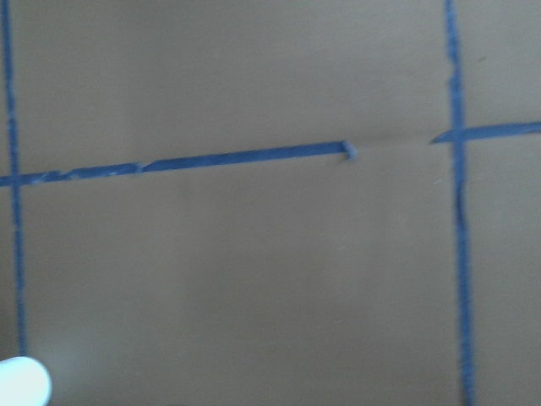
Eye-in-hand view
Input: What's the range from the camera to the spot at (300, 311)? Use metres. Answer in a sentence.
Output: I'd say 0.335 m.
Input: Give me the range from the camera to the spot at (110, 62). Use metres. Answer in a sentence.
Output: It's about 0.357 m away.
Input: Estimate the camera's range to the spot at (215, 238). Use metres. Tell me briefly.
Output: 0.345 m from the camera.
Input: More than 0.8 m between the camera and the spot at (253, 381)?
Output: no
Input: Please give distance of the spot at (405, 357) from the spot at (470, 255). Use metres. Answer in a sentence.
Output: They're about 0.099 m apart.
